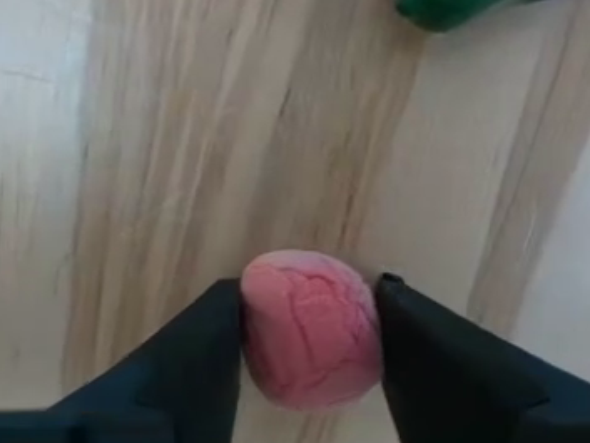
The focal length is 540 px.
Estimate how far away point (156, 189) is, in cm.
10.5
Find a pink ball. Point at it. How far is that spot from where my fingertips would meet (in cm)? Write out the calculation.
Where the fingertips would meet: pixel (304, 304), depth ~ 11.0 cm
Pink ball: pixel (313, 356), depth ~ 9.3 cm
Forward = object depth - fingertip depth = 9.3 - 11.0 = -1.7 cm
Right of the fingertips ~ 0.0 cm
Down from the fingertips ~ 0.6 cm
Distance = sqrt(forward**2 + right**2 + down**2) = sqrt((-1.7)**2 + 0.0**2 + 0.6**2) = 1.8 cm
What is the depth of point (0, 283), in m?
0.10
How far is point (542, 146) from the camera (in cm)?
11.1
